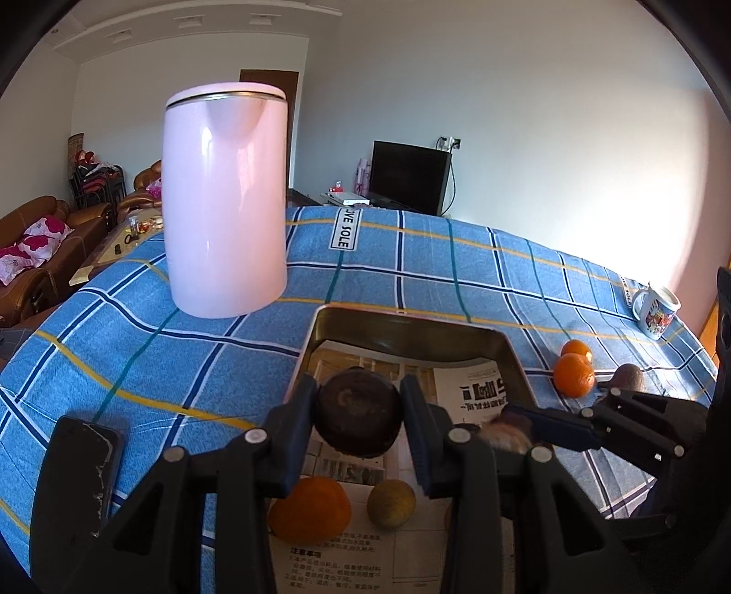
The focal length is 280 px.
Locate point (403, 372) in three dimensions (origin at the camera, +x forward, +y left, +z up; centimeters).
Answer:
(21.7, -3.7, -4.8)

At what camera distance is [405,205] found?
1.789m

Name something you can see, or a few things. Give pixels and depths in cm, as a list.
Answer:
- blue checked cloth (137, 347): 19.1 cm
- yellowish fruit (392, 503): 11.0 cm
- dark brown round fruit (360, 418): 10.1 cm
- paper-lined metal tray (414, 327): 21.0 cm

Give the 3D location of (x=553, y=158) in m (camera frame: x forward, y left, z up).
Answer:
(0.970, -0.973, 0.766)

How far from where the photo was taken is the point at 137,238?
1.211m

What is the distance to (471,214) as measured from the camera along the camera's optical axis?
60.37 inches

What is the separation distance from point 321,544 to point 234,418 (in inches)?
3.75

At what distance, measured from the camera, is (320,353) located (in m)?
0.217

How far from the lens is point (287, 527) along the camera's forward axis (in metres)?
0.092

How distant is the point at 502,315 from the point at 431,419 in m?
0.277

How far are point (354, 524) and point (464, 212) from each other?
176.5 cm

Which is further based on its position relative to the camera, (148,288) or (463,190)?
(463,190)

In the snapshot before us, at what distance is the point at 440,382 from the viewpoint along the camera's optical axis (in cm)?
21.1

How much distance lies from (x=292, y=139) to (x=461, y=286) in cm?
438.6

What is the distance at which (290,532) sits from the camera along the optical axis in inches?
3.59

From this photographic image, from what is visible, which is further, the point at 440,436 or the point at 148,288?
the point at 148,288

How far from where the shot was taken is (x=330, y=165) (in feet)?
9.618

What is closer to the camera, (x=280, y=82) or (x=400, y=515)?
(x=400, y=515)
